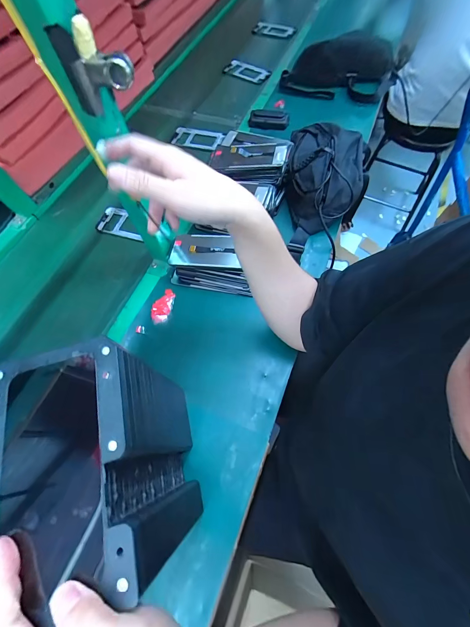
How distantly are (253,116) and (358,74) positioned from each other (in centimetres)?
34.8

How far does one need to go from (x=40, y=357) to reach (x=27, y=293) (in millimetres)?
457

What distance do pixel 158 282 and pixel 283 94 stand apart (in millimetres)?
698

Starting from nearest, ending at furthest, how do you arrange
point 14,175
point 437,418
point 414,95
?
1. point 437,418
2. point 14,175
3. point 414,95

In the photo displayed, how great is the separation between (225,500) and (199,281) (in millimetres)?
372

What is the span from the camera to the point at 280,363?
480mm

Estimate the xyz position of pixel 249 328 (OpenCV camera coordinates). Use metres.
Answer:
(0.028, 0.030, 0.528)

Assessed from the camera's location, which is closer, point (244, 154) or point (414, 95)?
point (244, 154)

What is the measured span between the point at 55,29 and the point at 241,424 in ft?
1.650

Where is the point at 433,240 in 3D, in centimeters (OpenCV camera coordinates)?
(19.4, -7.1, 26.4)

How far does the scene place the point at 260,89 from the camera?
887 millimetres

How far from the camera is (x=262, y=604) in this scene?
55.7 centimetres

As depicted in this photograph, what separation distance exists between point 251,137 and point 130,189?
52.2cm

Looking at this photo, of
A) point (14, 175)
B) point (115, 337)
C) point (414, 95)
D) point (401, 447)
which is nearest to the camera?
point (401, 447)

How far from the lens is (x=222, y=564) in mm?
366

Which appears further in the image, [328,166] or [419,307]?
[328,166]

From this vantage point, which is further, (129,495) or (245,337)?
(245,337)

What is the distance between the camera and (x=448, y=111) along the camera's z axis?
102.8 cm

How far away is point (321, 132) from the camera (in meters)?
0.626

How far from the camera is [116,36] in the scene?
2.829ft

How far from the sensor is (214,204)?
27.1 centimetres

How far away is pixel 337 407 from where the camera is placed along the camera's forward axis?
1.133 ft

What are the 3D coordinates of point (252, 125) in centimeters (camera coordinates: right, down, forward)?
(4.8, -51.1, 73.4)
